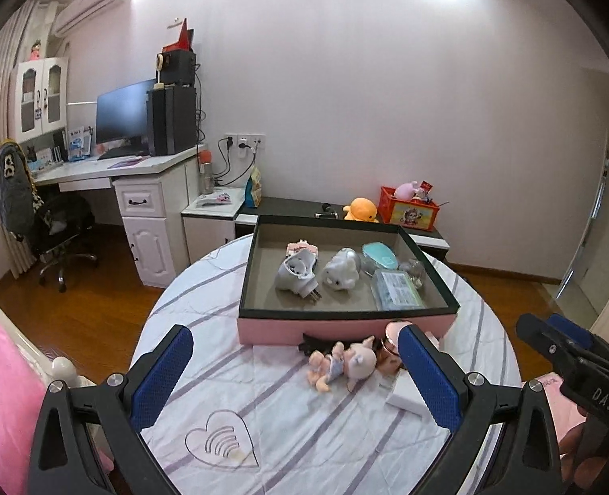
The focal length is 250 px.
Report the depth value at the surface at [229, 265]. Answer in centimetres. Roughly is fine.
39 cm
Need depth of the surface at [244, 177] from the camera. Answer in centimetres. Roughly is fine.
144 cm
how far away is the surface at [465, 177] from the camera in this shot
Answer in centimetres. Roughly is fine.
138 cm
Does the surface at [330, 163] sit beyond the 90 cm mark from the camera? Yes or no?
Yes
